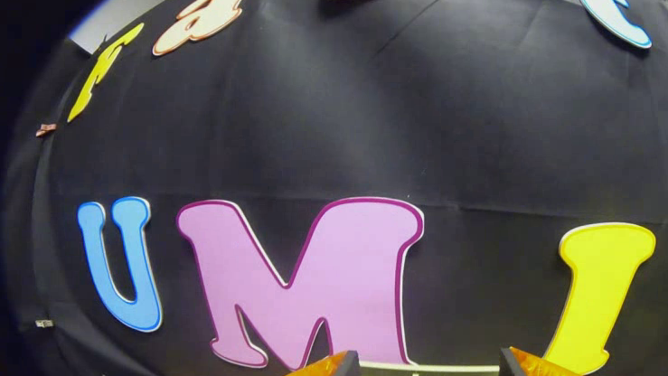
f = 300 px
Q1. Determine the additional camera distance of the surface at [262, 96] over the surface at [416, 299].
A1. The surface at [262, 96] is 5.9 cm farther back.

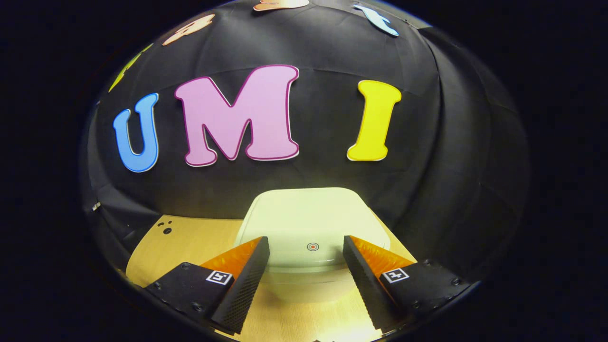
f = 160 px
Q2. Determine the additional camera distance of the surface at [218, 133] over the lid at [311, 223].
A2. The surface at [218, 133] is 14.9 cm farther back.

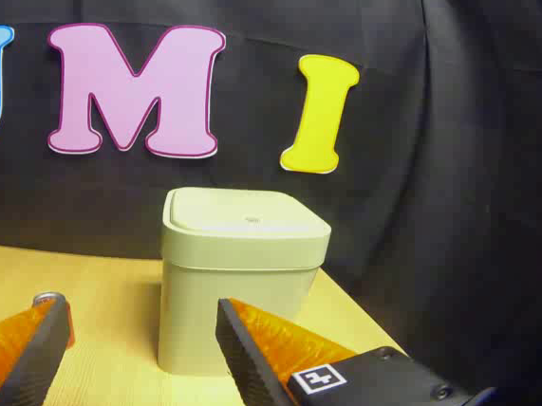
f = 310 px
Q3. Determine the additional camera distance of the surface at [342, 310] over the pale green garbage bin at [241, 282].
A3. The surface at [342, 310] is 33.7 cm farther back.

